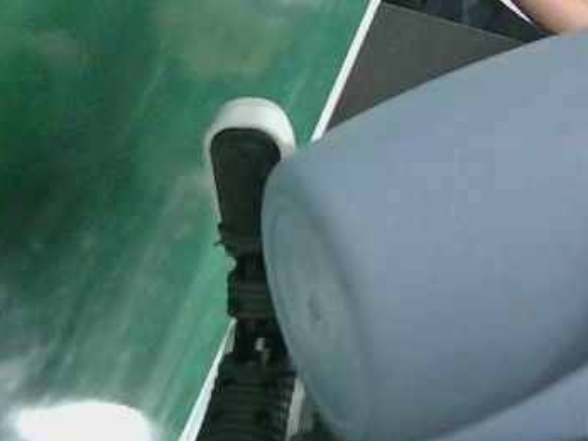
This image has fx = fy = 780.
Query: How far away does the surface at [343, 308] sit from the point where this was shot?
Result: 9.9 cm
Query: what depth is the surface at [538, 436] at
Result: 9.7 cm
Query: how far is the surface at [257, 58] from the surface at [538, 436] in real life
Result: 14.0 cm
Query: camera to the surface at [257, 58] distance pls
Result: 21.0 cm
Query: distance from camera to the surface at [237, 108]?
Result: 15.1 cm
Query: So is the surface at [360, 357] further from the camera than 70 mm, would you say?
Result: yes
